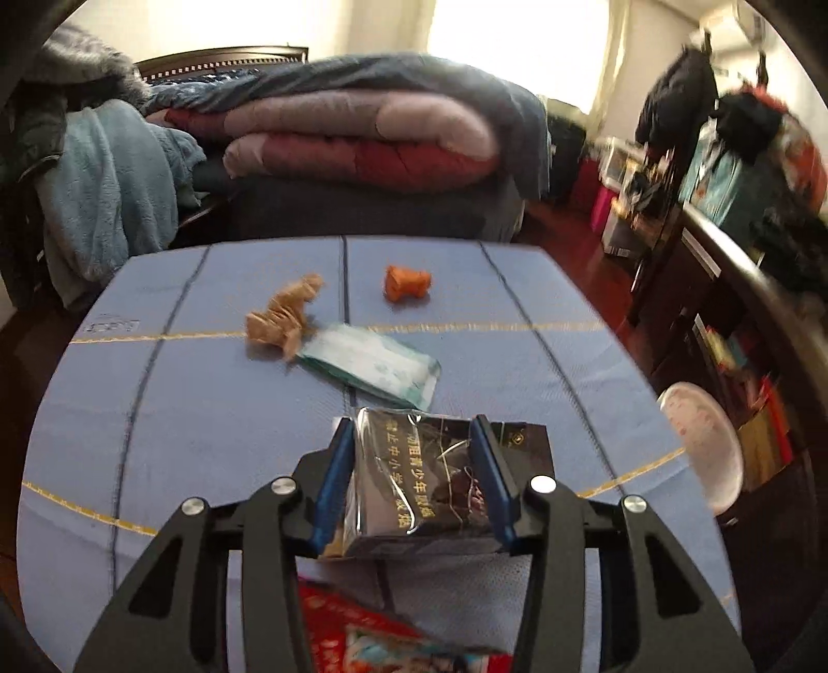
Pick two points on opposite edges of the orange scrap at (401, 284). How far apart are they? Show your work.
Real span ≈ 3.9 cm
Opposite edges: (384, 282), (428, 289)
Span in the image = √((428 − 384)² + (289 − 282)²) = 45 px
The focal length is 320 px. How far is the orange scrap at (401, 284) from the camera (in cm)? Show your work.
Depth = focal length × real span ÷ span in the image = 320 × 3.9 ÷ 45 = 27.7 cm
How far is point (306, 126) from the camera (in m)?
0.44
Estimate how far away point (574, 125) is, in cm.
186.5
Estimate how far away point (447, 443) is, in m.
0.11
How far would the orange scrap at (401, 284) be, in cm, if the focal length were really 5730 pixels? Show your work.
Depth = focal length × real span ÷ span in the image = 5730 × 3.9 ÷ 45 = 496.6 cm
